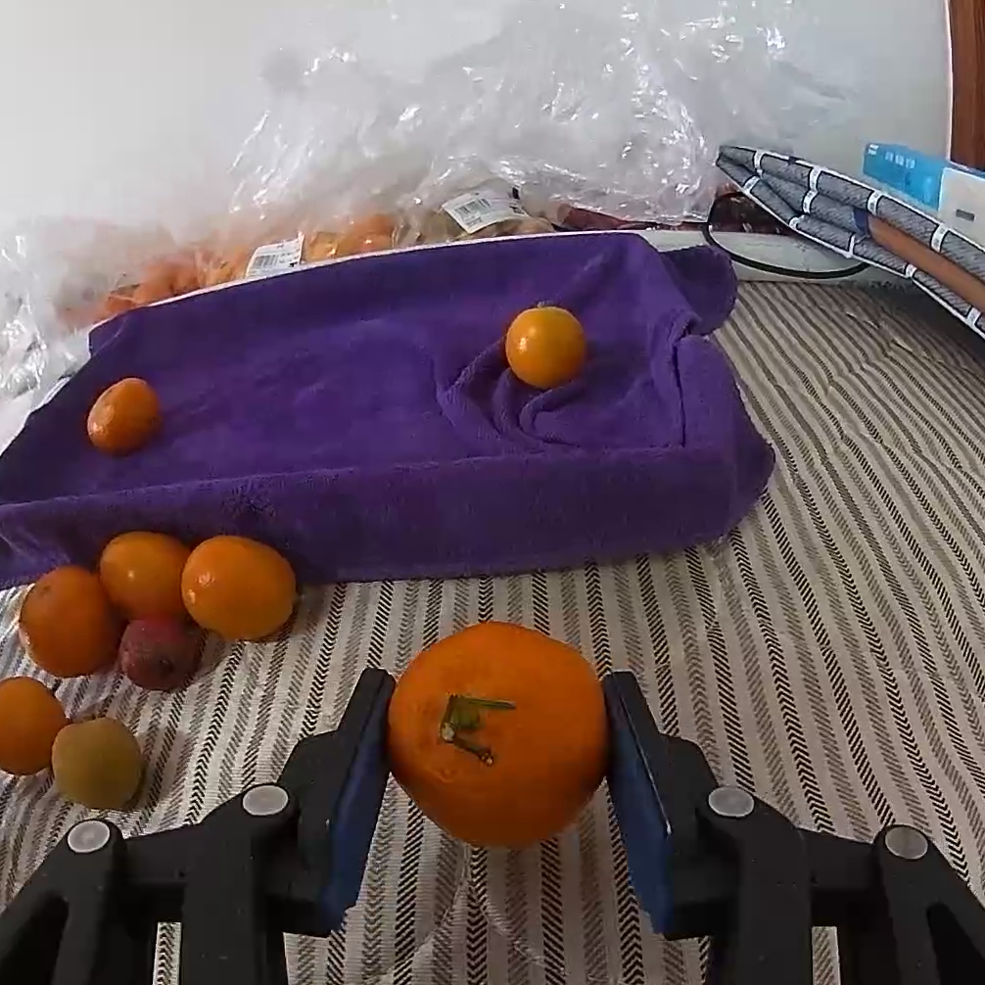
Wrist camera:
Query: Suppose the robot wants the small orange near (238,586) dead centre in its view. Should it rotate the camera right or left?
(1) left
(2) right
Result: 1
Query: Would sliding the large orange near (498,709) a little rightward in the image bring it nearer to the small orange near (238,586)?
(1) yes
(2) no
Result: 2
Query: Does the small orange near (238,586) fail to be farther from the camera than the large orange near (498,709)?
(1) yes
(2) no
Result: 2
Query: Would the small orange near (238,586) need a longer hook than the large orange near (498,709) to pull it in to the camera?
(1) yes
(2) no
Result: 1
